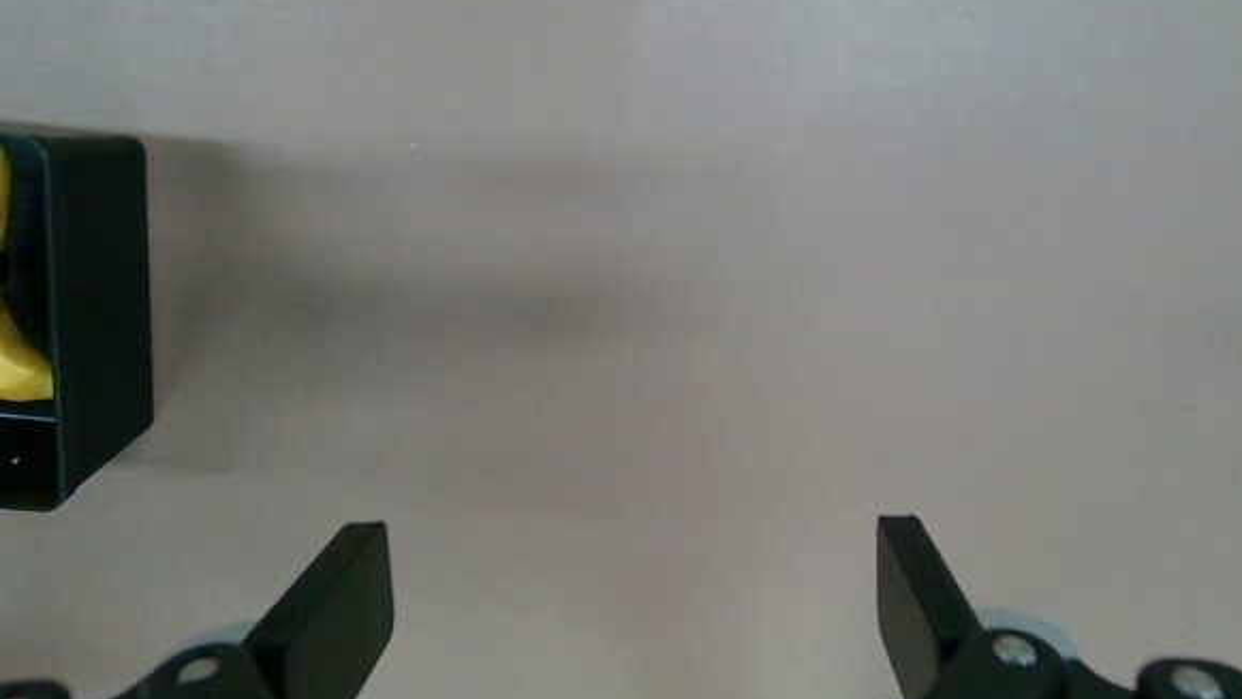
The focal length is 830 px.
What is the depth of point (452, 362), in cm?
60.5
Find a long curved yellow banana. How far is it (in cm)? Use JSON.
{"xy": [26, 373], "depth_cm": 52.6}
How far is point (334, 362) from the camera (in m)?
0.608
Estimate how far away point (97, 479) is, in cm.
63.0
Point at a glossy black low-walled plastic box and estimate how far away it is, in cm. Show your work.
Location: (78, 302)
Edge pixels: (76, 135), (76, 488)
Size in pixels = 488 - 135 = 353 px
Physical size ~ 22.8 cm
Depth = focal length * physical size / size in pixels = 830 * 22.8 / 353 = 53.6 cm
